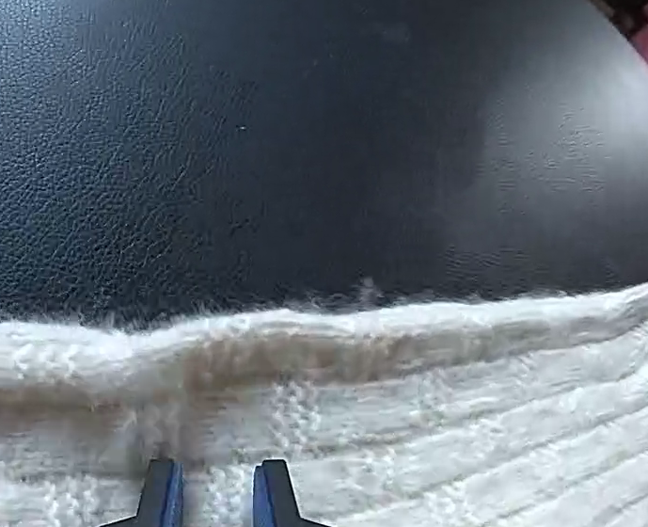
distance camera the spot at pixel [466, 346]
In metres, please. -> 0.167m
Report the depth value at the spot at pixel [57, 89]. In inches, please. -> 6.2in
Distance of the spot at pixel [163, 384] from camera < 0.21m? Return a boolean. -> True
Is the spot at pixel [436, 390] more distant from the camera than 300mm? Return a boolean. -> False
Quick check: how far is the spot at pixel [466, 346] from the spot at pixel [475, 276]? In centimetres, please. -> 3.4cm
